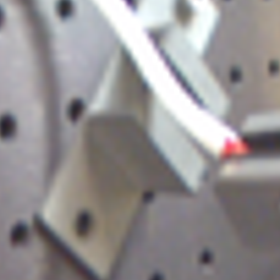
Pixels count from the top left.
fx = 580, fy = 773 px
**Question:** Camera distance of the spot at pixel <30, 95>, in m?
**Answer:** Estimated at 0.173 meters.

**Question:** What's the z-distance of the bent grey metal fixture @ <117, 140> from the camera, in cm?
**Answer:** 17.9 centimeters from the camera.

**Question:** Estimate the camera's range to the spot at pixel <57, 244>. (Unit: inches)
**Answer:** 7.1 inches or so.

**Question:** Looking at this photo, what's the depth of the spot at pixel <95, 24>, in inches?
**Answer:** The depth is 7.4 inches.

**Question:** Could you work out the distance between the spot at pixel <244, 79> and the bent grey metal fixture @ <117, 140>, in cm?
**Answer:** Best guess: 7.5 centimeters.

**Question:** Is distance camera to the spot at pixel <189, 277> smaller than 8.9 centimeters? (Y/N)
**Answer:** N

